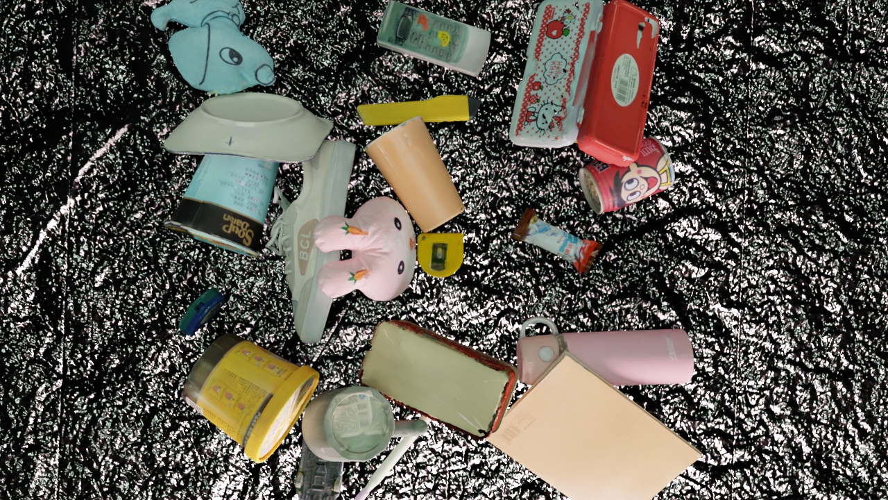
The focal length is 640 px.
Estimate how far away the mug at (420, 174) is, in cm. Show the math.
Edges: (391, 129), (448, 221)
Real span: about 12.9 cm
Span in pixels = sqrt((448 - 391)^2 + (221 - 129)^2) = 108 px
Depth = focal length * real span / span in pixels = 640 * 12.9 / 108 = 76.4 cm
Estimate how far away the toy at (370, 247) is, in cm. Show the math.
Edges: (378, 197), (377, 301)
Real span: about 11.8 cm
Span in pixels = sqrt((378 - 377)^2 + (301 - 197)^2) = 104 px
Depth = focal length * real span / span in pixels = 640 * 11.8 / 104 = 72.6 cm
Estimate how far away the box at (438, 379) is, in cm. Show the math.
Edges: (369, 348), (506, 407)
Real span: about 17.1 cm
Span in pixels = sqrt((506 - 369)^2 + (407 - 348)^2) = 149 px
Depth = focal length * real span / span in pixels = 640 * 17.1 / 149 = 73.4 cm
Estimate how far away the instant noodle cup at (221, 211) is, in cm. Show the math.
Edges: (165, 223), (259, 245)
Real span: about 11.4 cm
Span in pixels = sqrt((259 - 165)^2 + (245 - 223)^2) = 97 px
Depth = focal length * real span / span in pixels = 640 * 11.4 / 97 = 75.2 cm
